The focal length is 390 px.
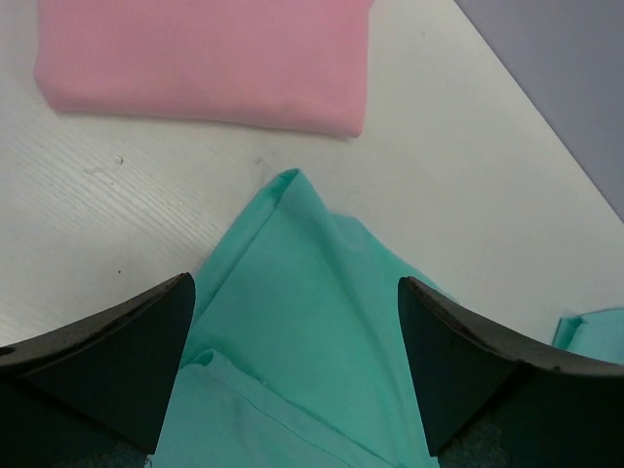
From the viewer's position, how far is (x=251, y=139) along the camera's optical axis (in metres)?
0.274

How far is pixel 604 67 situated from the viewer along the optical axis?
0.326m

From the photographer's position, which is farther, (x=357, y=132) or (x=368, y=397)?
(x=368, y=397)

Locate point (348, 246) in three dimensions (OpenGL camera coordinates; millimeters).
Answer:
(30, -6, -303)

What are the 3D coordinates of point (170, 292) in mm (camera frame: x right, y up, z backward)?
(-45, -17, -123)

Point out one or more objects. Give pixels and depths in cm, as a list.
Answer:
- pink t-shirt (206, 58): 23.3 cm

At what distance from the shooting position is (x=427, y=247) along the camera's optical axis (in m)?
0.339

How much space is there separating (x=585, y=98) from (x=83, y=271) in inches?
17.56

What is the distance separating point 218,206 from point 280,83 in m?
0.092

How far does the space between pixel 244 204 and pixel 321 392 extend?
0.153 meters

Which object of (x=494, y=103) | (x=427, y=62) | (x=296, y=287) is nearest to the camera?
(x=296, y=287)

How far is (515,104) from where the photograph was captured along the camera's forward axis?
0.386m

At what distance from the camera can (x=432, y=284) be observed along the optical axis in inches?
13.43

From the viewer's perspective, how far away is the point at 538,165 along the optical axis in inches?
15.80

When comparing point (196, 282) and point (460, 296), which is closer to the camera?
point (196, 282)

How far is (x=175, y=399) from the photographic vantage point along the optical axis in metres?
0.238

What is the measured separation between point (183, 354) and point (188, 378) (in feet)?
0.053

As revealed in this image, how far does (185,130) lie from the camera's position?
25.5cm
